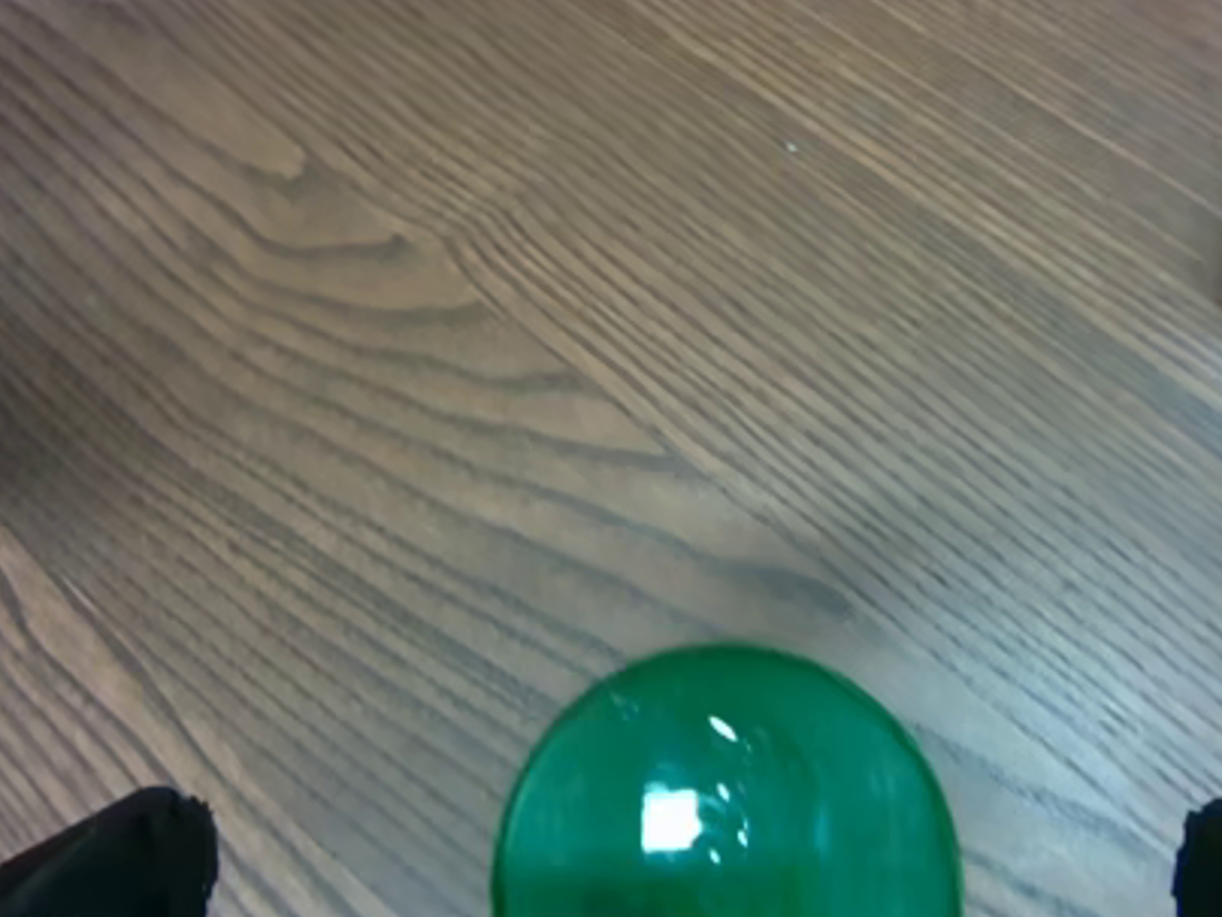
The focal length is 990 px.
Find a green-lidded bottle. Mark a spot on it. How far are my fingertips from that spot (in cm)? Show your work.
Where the fingertips would meet: pixel (712, 846), depth ≈ 9.5 cm
Green-lidded bottle: pixel (727, 851), depth ≈ 13.1 cm
Forward = object depth − fingertip depth = 13.1 − 9.5 = 3.6 cm
Right of the fingertips ≈ 0.2 cm
Down from the fingertips ≈ 1.4 cm
Distance = √(forward² + right² + down²) = √(3.6² + 0.2² + 1.4²) = 3.9 cm
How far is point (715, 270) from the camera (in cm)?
25.0
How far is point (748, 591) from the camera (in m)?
0.229
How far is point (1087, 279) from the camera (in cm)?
24.2
